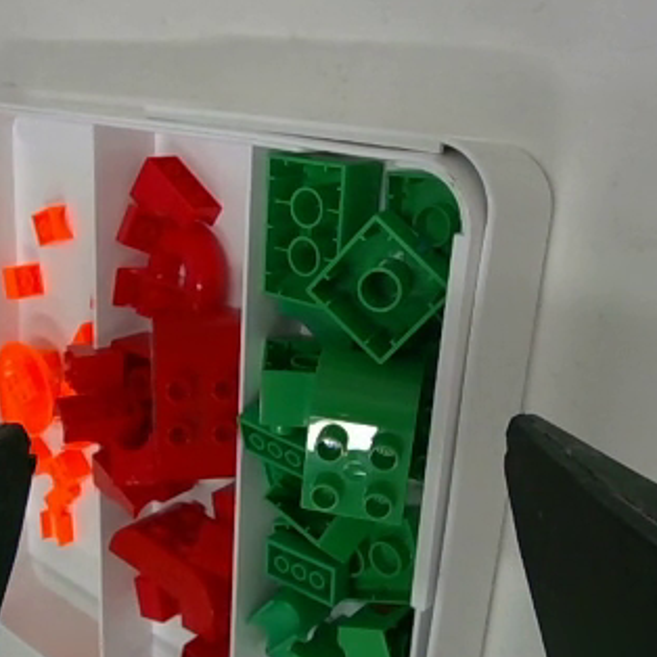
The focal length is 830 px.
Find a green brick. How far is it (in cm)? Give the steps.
Position in the image: (381, 287)
Edge pixels: (345, 246), (423, 325)
Size in pixels = sqrt((423 - 345)**2 + (325 - 246)**2) = 111 px
True size ~ 3.3 cm
Depth = focal length * true size / size in pixels = 830 * 3.3 / 111 = 24.7 cm
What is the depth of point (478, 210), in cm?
21.9
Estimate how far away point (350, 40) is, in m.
0.28
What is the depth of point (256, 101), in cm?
31.1
